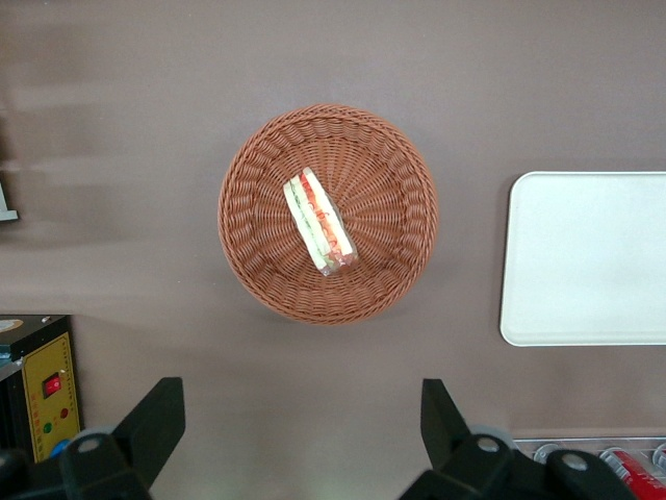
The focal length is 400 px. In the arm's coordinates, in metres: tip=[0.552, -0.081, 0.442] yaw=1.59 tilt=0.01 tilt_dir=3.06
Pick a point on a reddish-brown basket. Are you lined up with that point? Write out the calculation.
Reddish-brown basket: pixel (368, 167)
Spot straight below the gripper: (323, 259)
Error right in the picture ≈ 0.062 m
Error up in the picture ≈ 0.112 m
Picture right, in the arm's axes = (cos(yaw), sin(yaw)) = (cos(1.59), sin(1.59)) = (-0.019, 1.000)
Picture up, in the arm's axes = (-sin(yaw), cos(yaw)) = (-1.000, -0.019)
Move = error right × picture right + error up × picture up = 0.062 × (-0.019, 1.000) + 0.112 × (-1.000, -0.019) = (-0.113, 0.060) m
Goal = tip + move = (0.552, -0.081) + (-0.113, 0.060) = (0.439, -0.021) m
Distance to move = √((-0.113)² + 0.060²) = 0.128 m
Lined up (within 0.02 m)? 0.128 ≥ 0.02, so no
